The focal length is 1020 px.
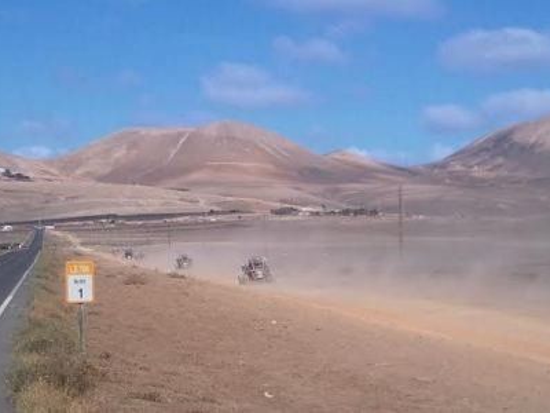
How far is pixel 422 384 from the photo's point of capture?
16270 mm

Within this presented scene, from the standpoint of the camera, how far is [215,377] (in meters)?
15.5

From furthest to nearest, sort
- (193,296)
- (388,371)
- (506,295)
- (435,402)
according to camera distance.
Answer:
(506,295) → (193,296) → (388,371) → (435,402)

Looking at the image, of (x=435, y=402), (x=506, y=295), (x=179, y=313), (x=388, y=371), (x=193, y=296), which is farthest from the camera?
(x=506, y=295)

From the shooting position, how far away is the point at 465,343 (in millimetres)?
24164

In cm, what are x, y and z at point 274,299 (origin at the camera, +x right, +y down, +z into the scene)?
(-2, 336, 3706)

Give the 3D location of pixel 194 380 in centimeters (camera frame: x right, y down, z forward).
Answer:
(-117, 253, 1498)

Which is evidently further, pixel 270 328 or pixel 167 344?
pixel 270 328

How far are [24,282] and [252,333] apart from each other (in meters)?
21.8

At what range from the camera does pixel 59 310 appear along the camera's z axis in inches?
979

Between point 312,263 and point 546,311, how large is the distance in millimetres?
36978

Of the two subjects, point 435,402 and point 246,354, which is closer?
point 435,402

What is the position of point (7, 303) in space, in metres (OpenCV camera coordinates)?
(-7.84, 2.85, 30.54)

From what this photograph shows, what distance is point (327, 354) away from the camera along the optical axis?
1974 centimetres

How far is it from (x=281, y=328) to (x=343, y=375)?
25.7 feet

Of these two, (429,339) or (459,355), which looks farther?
(429,339)

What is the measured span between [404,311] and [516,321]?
4.90 metres

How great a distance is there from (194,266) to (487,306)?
4006 cm

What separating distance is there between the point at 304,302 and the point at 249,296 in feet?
7.13

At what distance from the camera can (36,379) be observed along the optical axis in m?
12.8

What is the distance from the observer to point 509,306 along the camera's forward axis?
39.9 meters

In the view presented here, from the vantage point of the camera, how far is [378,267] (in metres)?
66.8

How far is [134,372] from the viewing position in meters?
15.4
